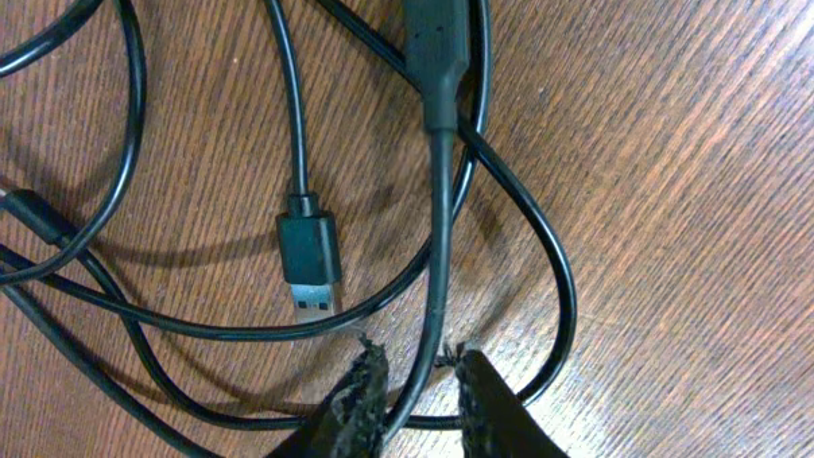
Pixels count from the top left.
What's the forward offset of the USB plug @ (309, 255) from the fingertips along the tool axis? It's 0.7in.
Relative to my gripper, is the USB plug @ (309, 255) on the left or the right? Left, no doubt.
